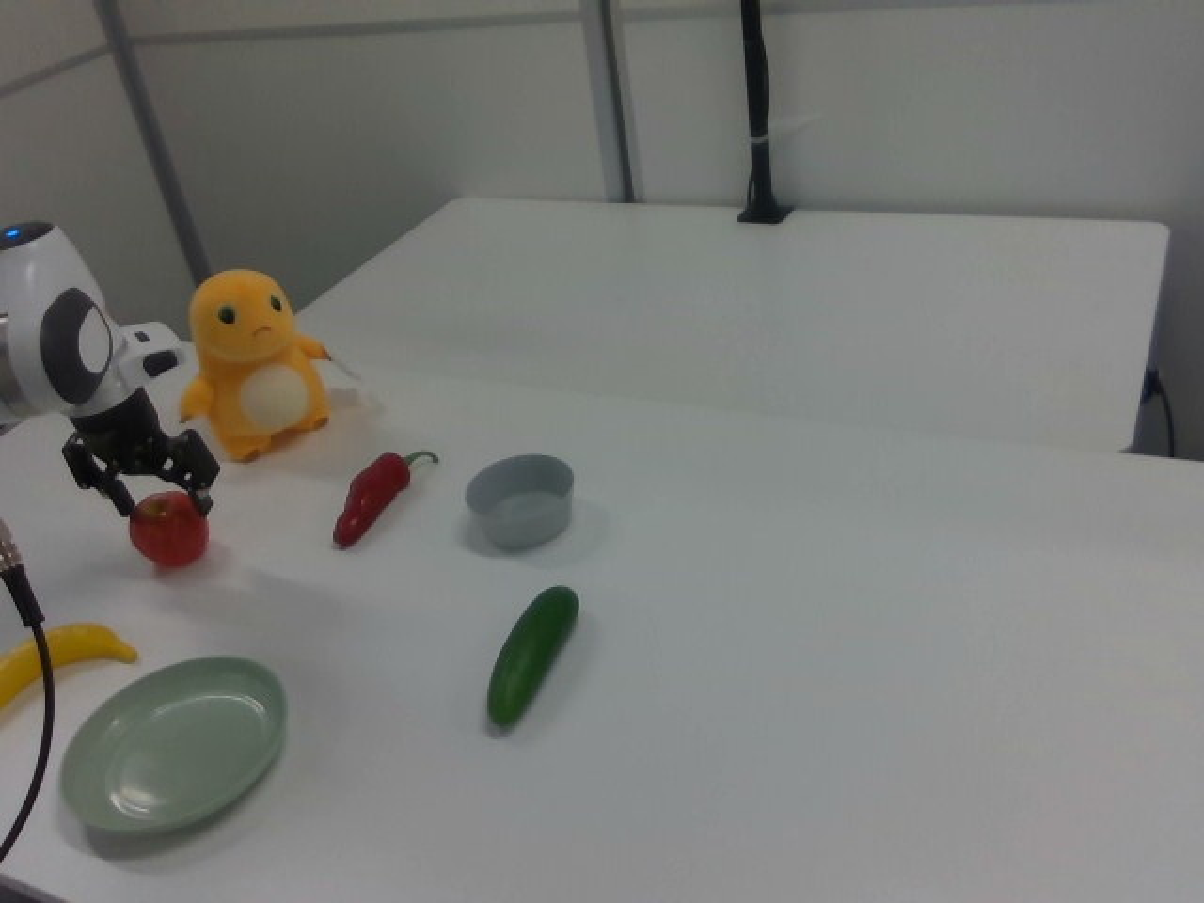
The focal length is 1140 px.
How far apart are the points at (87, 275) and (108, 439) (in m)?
0.168
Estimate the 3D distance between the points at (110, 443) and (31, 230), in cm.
22.2
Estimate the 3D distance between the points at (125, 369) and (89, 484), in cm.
18.5
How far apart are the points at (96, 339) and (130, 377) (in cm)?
9.8
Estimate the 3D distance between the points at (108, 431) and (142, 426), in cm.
3.2
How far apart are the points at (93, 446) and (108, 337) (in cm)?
15.4
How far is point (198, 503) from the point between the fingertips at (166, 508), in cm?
5.4
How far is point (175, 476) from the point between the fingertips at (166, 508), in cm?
7.6
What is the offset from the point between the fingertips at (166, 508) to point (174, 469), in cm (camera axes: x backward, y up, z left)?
5.6, 4.4, -2.9
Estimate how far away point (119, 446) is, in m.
1.131
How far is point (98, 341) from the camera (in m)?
1.008
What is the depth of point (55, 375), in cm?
95.8
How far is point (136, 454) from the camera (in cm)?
116.8
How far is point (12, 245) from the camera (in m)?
0.986
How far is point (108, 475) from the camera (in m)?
1.187
